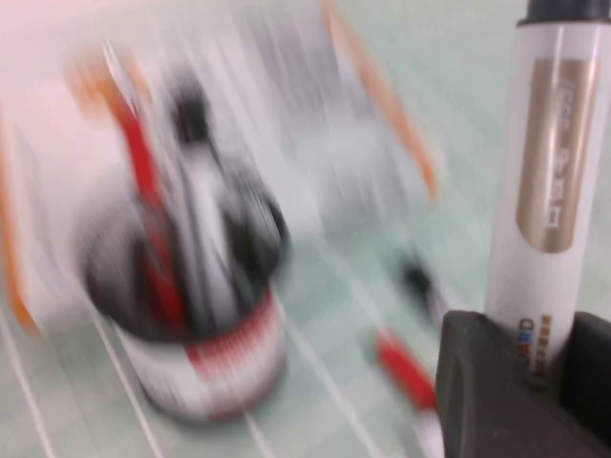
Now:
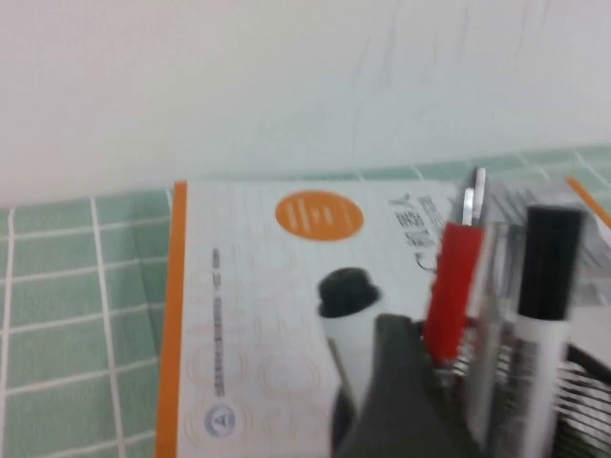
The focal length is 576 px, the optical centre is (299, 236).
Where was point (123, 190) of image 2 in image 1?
out of view
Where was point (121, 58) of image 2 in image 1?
out of view
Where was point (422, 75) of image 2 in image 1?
out of view
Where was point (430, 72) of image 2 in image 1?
out of view
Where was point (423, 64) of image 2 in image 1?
out of view
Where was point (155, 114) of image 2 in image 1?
out of view
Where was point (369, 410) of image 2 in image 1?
on the gripper
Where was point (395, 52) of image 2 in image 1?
out of view
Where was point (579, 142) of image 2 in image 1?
out of view
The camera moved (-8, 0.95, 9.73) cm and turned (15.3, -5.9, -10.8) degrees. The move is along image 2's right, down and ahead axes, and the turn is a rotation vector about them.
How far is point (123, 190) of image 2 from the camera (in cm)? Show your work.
Same point in image 1: out of view, so can't triangulate
Depth by eye: about 39.2 cm
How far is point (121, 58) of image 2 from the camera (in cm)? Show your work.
Same point in image 1: out of view, so can't triangulate
Depth by eye: about 33.5 cm
